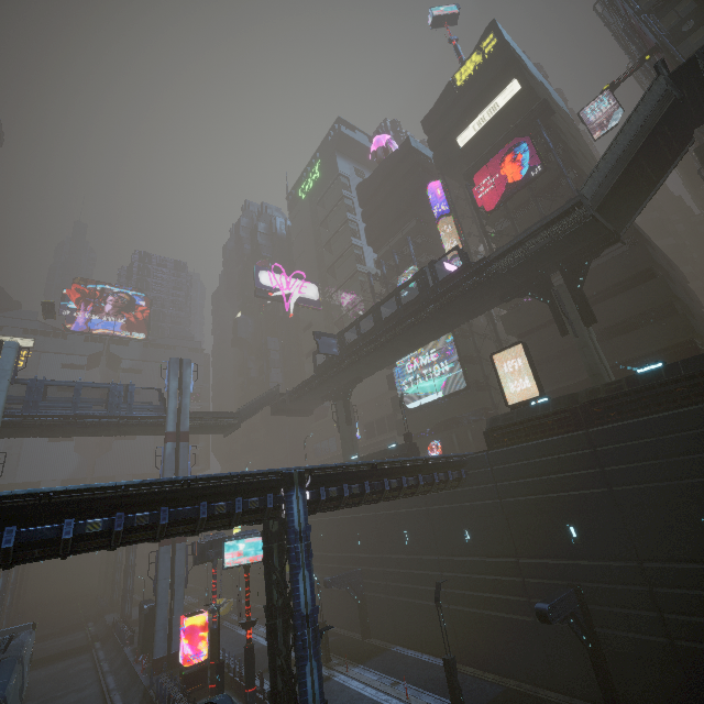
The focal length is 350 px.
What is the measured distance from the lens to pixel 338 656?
85.6 ft

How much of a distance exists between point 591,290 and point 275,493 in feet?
94.7

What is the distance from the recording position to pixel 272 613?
612 inches

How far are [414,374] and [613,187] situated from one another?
26485 mm

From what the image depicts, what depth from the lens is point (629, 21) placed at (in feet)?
103

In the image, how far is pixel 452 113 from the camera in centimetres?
4256

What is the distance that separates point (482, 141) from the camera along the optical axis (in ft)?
131

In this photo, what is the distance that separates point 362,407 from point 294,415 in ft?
38.8

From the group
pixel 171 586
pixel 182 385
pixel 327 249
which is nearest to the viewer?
pixel 171 586

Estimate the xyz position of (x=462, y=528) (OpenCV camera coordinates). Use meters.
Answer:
(7.30, 11.66, 23.25)

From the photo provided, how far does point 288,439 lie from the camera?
2948 inches

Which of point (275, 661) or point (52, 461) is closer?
point (275, 661)

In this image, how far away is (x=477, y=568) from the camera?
21844 millimetres

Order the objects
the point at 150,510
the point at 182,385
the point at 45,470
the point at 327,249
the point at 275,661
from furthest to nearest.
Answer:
the point at 45,470 > the point at 327,249 > the point at 182,385 > the point at 275,661 > the point at 150,510

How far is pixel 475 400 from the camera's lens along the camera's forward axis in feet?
116

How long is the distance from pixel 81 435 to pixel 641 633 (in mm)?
44171

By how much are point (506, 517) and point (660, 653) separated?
307 inches

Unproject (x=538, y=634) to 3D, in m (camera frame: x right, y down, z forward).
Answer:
(9.97, 15.09, 18.83)

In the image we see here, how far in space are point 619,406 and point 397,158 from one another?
4482cm

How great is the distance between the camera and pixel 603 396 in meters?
18.1

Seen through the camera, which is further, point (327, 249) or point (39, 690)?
point (327, 249)

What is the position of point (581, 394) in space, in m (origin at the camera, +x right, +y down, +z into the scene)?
(12.64, 2.33, 19.41)

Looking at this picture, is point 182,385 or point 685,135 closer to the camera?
point 685,135
